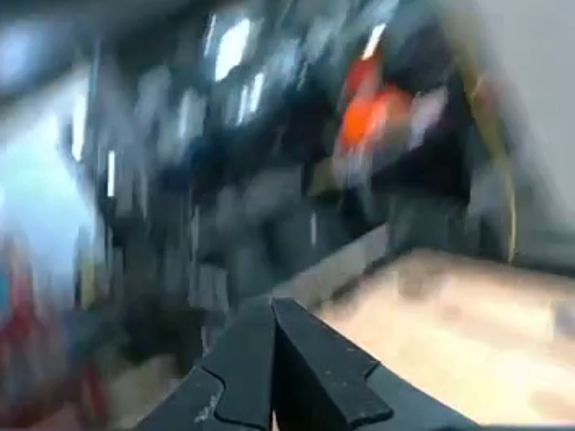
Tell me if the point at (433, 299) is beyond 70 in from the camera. no
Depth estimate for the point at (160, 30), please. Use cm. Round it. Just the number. 267
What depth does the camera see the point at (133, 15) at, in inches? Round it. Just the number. 103
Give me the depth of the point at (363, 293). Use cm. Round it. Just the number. 85
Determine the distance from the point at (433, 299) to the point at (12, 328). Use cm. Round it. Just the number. 205
